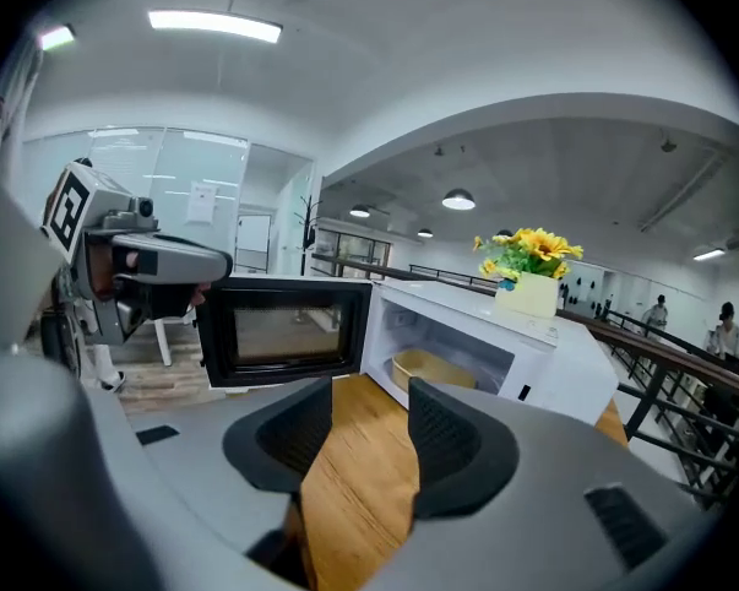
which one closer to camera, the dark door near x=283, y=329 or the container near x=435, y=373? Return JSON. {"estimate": "dark door"}
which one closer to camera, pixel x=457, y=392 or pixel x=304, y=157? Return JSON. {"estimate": "pixel x=457, y=392"}
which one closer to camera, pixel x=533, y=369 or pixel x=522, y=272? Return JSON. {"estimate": "pixel x=533, y=369"}
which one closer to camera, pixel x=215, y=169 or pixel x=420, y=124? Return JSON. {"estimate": "pixel x=420, y=124"}
